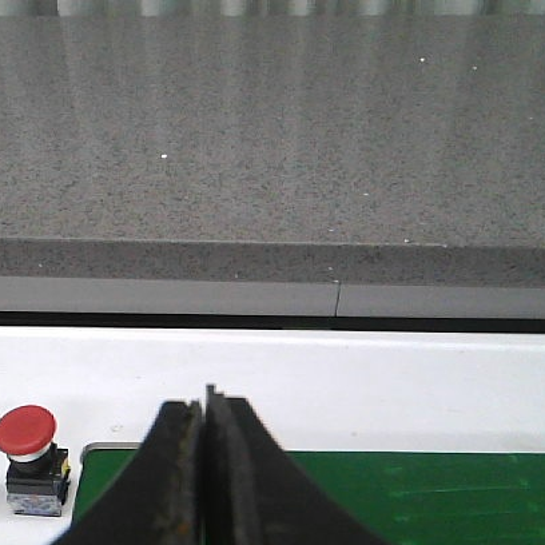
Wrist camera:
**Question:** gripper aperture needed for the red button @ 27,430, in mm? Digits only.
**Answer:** 37

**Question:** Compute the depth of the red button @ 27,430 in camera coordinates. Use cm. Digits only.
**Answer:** 41.6

